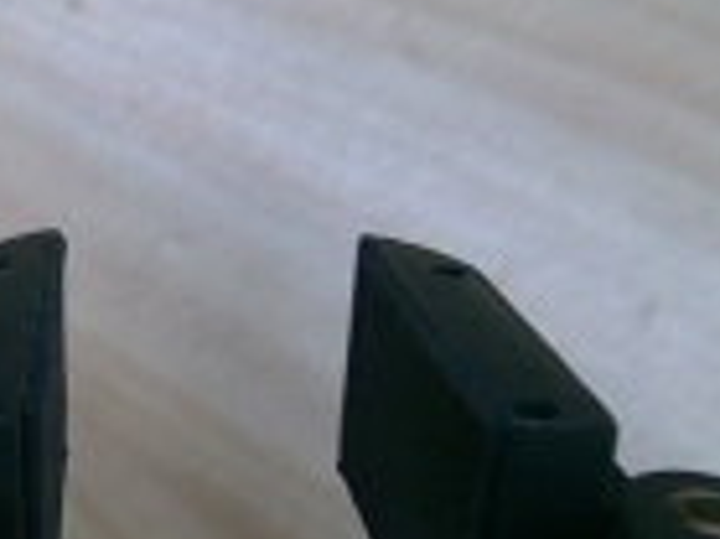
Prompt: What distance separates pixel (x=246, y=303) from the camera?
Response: ~0.148 meters

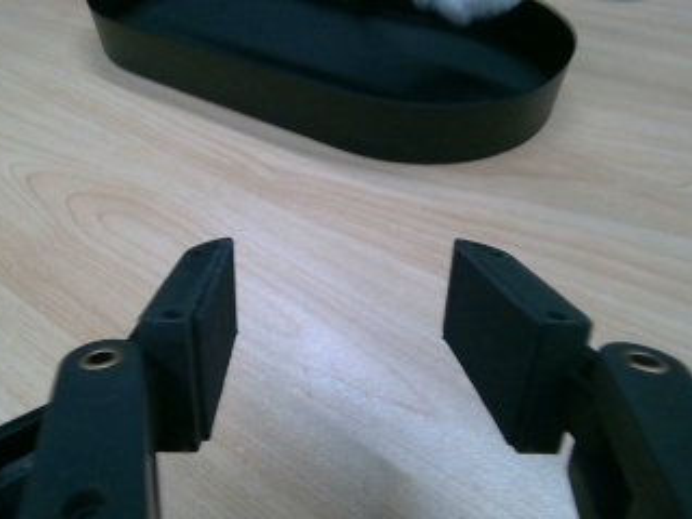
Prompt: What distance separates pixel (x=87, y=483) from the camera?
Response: ~0.046 meters

